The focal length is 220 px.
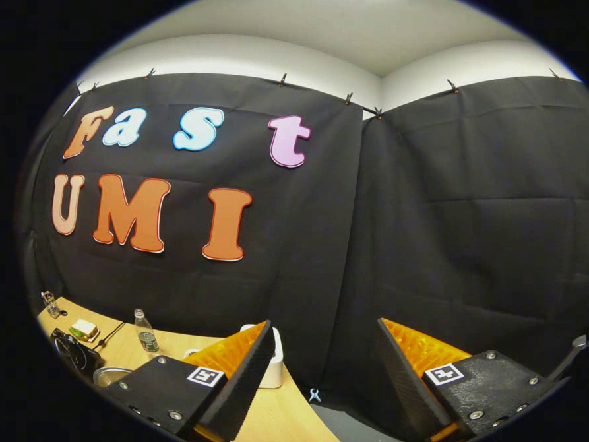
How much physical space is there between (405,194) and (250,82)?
980mm

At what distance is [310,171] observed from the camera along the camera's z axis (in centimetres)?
93.8

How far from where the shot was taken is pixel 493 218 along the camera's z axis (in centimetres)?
42.0

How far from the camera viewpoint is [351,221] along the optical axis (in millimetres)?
986

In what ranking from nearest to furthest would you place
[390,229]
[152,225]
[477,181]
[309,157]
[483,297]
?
[483,297]
[477,181]
[152,225]
[390,229]
[309,157]

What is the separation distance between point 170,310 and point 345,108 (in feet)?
4.721

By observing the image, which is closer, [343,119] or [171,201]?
[171,201]

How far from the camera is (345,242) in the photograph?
97.3 centimetres

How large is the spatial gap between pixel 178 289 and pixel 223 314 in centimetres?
22.1

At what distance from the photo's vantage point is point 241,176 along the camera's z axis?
0.830 m

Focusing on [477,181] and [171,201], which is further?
[171,201]

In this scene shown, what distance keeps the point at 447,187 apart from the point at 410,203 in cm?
18.3

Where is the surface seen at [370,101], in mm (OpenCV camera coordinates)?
(752, -1468, 1823)

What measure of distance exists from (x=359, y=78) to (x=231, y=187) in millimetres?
2059

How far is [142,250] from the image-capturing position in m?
0.677

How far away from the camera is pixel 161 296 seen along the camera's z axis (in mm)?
690

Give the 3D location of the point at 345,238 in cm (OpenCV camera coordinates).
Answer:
(23.9, 9.4, 97.2)

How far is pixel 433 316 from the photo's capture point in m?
0.536

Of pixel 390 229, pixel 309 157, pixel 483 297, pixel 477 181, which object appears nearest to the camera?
pixel 483 297

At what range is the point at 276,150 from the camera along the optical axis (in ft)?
2.890

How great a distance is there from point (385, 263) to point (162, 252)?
0.920 m

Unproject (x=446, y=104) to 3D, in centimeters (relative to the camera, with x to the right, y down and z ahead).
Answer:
(63.3, -60.1, 60.6)

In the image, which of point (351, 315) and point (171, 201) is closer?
point (171, 201)
